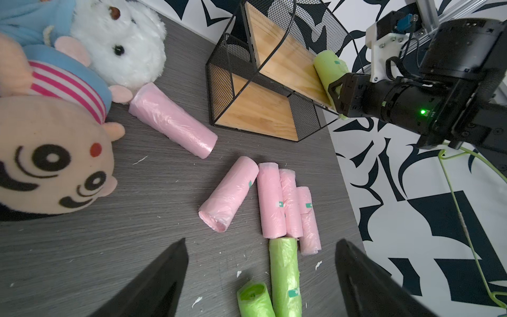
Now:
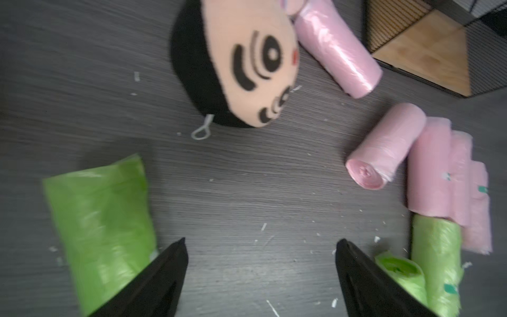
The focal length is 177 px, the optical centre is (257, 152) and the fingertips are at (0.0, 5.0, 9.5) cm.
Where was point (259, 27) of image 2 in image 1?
[27, 141]
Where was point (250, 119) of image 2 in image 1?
[49, 210]
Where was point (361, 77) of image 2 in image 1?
[200, 143]
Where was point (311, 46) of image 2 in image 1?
[151, 124]
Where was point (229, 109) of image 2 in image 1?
[11, 209]
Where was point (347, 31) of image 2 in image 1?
[180, 111]
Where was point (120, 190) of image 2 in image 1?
out of view
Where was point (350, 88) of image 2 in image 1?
[195, 152]
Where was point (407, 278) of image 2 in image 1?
[254, 301]
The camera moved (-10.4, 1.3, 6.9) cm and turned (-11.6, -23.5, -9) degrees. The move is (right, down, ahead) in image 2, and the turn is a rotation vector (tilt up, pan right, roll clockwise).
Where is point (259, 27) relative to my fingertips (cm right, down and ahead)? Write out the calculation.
In image 1: (27, 141)
Lens distortion: small
With the camera's turn undone = (27, 141) rotated by (11.6, 23.5, 9) degrees = (159, 91)
Parallax in x = 159 - 259 = -100 px
Pixels from centre = 159 - 257 = -98 px
Depth = (focal length * move right - pixels from centre * move ahead) / parallax = (177 * (-10.4) - (-98) * 6.9) / (-100) = (-1840.8 - (-676.2)) / (-100) = -1164.6 / (-100) = 11.6 cm
Right of the camera ~ 0.1 cm
Down from the camera ~ -7.7 cm
Offset = (right, down, depth) - fingertips = (0.1, -7.7, 11.6) - (0.0, 5.0, 9.5) = (0.1, -12.7, 2.1) cm
Would the fingertips close on that exact spot? no
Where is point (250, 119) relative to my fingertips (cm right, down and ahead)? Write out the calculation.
In image 1: (49, 210)
Lens distortion: small
With the camera's turn undone = (49, 210) rotated by (11.6, 23.5, 9) degrees = (171, 143)
Parallax in x = 171 - 250 = -79 px
Pixels from centre = 171 - 257 = -86 px
Depth = (focal length * move right - pixels from centre * move ahead) / parallax = (177 * (-10.4) - (-86) * 6.9) / (-79) = (-1840.8 - (-593.4)) / (-79) = -1247.4 / (-79) = 15.8 cm
Right of the camera ~ -0.7 cm
Down from the camera ~ -2.8 cm
Offset = (right, down, depth) - fingertips = (-0.7, -2.8, 15.8) - (0.0, 5.0, 9.5) = (-0.7, -7.8, 6.3) cm
Would the fingertips close on that exact spot? no
